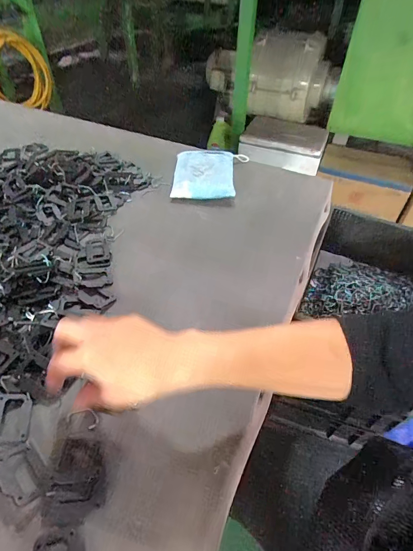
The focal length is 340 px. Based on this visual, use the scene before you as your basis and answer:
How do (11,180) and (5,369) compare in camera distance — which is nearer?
(5,369)

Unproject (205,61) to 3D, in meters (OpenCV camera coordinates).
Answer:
(-0.006, -1.081, 1.701)

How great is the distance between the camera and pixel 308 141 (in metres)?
2.003

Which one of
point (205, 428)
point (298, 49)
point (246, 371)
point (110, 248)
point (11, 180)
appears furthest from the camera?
point (298, 49)

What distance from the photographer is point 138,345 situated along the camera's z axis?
0.916ft

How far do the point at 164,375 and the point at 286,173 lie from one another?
57.8 centimetres

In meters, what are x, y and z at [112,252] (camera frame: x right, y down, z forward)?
(-0.144, -0.035, 0.516)

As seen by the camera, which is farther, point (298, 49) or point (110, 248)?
point (298, 49)

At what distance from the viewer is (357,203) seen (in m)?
1.879

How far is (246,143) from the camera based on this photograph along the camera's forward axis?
1641 mm

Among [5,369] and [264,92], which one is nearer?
[5,369]

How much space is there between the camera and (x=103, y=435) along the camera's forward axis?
0.333 meters

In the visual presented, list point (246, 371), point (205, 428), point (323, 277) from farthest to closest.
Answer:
point (323, 277) > point (205, 428) > point (246, 371)

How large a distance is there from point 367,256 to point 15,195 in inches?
29.08

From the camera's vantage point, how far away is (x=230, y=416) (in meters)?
0.343

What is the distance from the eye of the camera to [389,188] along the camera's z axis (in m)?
1.685

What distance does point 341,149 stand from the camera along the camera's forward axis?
186.6cm

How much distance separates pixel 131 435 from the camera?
0.332 metres

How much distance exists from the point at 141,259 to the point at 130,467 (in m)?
0.282

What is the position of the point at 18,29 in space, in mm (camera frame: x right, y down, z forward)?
(-949, -1241, 1697)

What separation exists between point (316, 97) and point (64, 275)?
2397 mm

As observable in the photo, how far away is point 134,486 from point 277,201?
52.5 centimetres

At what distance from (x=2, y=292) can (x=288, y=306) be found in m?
0.380
